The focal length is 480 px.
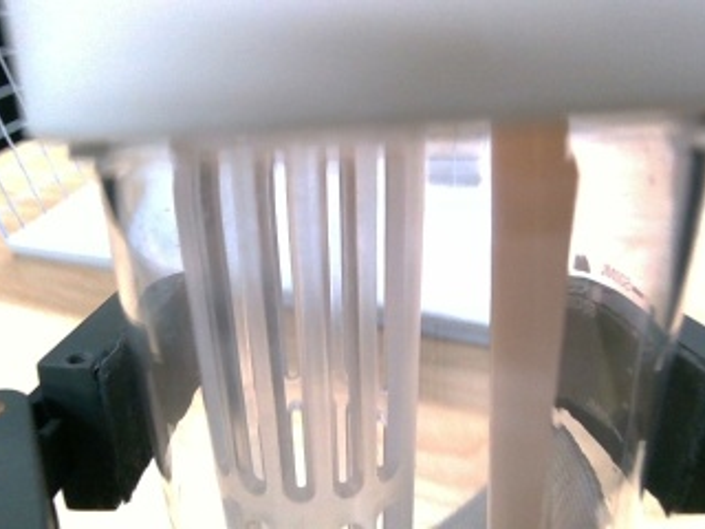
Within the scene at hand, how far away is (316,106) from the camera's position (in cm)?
4.9

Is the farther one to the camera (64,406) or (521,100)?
(64,406)

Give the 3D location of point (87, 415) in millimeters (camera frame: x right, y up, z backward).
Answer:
(-40, -23, -69)

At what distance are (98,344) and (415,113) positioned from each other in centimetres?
5.8

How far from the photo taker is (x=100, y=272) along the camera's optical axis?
0.347 m

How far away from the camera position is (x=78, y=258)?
359mm

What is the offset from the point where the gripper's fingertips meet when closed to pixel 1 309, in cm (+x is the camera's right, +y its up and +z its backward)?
(-25.0, -2.3, -20.9)

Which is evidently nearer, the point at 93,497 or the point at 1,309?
the point at 93,497

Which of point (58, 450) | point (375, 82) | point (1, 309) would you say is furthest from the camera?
point (1, 309)

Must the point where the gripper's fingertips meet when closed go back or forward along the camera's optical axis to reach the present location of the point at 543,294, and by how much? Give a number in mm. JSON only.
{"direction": "back", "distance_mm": 55}

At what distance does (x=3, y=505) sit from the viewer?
0.048 m

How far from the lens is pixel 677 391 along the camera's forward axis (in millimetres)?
72

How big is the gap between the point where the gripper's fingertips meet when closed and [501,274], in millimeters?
58

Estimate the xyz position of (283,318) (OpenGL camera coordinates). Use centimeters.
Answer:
(-0.9, -0.7, -6.2)

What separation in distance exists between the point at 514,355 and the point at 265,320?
1.25 inches

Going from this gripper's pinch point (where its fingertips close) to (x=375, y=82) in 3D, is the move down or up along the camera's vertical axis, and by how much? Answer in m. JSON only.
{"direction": "up", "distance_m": 0.027}

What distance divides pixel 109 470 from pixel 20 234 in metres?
0.403

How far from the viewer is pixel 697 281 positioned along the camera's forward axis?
0.293 metres

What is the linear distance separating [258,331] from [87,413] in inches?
1.22

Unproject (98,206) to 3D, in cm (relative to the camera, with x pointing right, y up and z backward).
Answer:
(-23.2, 5.3, -42.5)

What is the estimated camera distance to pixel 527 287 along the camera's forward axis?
0.188 ft

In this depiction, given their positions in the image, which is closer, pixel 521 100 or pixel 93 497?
pixel 521 100

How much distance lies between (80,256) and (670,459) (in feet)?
1.261

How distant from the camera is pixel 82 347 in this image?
72mm

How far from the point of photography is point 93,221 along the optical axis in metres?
0.402

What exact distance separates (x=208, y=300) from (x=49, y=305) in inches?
12.67

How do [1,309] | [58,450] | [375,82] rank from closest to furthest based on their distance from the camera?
[375,82]
[58,450]
[1,309]
